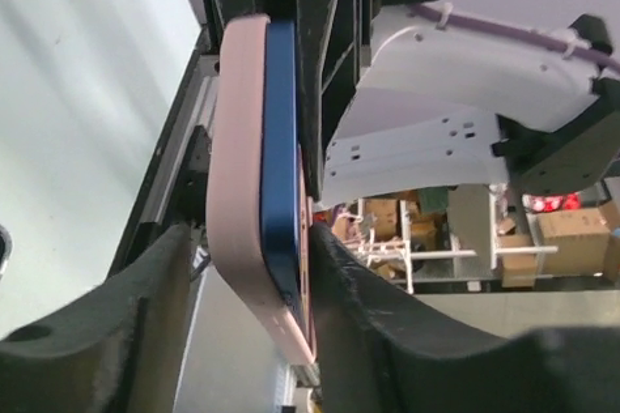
Longest visible extent of the blue phone? In centimetres, please. Format: JSON
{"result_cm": 7.3}
Let me know the depth of the blue phone. In centimetres, please. Format: JSON
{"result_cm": 11.6}
The pink phone case at (232,203) and the blue phone at (281,160): distance? In centimetres, please. Format: JSON
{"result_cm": 1.5}
